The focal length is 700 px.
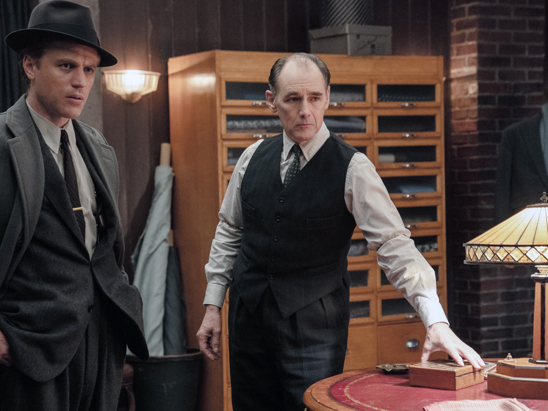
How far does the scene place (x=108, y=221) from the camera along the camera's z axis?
1.93 m

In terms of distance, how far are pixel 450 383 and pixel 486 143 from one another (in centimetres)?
327

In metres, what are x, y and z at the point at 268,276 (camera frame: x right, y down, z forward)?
(-0.02, 0.21, 2.10)

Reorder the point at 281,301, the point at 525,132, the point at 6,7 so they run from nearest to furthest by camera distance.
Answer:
the point at 281,301 < the point at 6,7 < the point at 525,132

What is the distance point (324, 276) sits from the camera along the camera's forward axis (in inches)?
82.4

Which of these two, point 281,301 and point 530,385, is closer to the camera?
point 530,385

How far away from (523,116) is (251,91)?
1.98m

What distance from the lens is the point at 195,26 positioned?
4.41m

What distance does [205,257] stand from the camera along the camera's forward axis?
3889 millimetres

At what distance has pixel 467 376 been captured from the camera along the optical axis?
5.76 feet

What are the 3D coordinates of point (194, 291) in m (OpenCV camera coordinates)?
(-0.46, 0.50, 4.04)

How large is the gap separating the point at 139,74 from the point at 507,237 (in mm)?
2741

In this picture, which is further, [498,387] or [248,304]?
[248,304]

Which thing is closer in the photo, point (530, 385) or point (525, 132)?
point (530, 385)

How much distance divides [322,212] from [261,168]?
276 millimetres

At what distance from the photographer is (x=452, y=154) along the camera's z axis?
4.93 meters

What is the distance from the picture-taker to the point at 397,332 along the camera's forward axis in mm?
4179

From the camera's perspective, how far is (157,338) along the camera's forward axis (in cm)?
398

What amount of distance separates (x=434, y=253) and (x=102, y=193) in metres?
2.77

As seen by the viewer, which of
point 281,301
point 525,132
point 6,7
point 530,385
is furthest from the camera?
point 525,132

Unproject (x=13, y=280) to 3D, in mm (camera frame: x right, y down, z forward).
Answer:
(-637, 184, 1696)

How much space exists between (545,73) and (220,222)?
3.76 m

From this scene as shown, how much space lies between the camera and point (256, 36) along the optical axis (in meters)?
4.57
